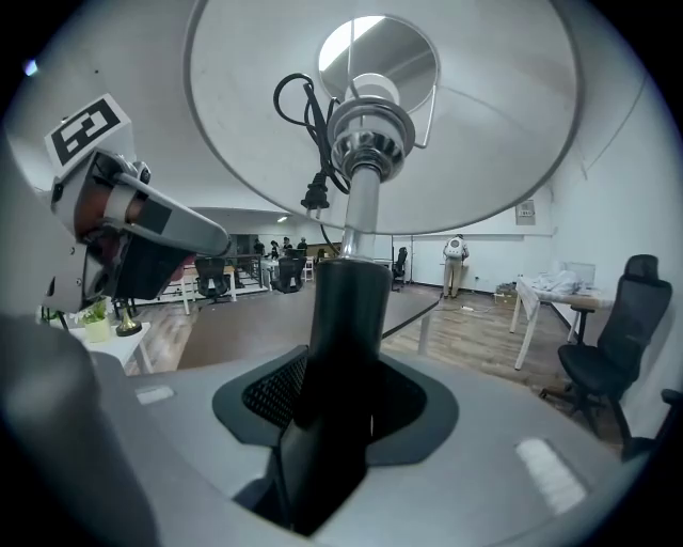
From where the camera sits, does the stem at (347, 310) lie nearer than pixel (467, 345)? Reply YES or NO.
YES
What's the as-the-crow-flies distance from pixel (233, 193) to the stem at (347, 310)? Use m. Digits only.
4.354
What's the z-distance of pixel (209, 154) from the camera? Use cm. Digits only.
256.2
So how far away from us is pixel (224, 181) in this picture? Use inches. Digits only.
116.8
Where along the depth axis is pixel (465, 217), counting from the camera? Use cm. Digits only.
13.1
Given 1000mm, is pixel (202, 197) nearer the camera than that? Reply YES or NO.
NO
